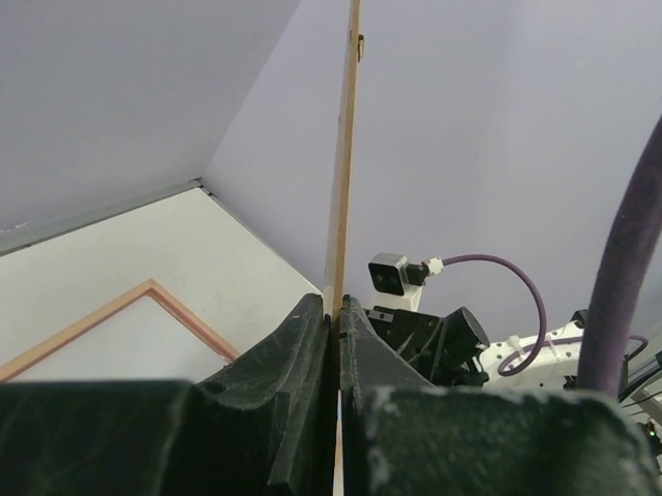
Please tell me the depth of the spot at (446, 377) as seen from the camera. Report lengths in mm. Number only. 513
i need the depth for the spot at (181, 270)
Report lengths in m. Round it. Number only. 0.86
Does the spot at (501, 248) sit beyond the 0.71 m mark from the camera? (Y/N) Y
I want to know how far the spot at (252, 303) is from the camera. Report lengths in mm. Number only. 908
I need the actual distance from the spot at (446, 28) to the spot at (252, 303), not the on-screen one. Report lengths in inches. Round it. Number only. 26
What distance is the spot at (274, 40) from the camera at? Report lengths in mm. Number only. 950
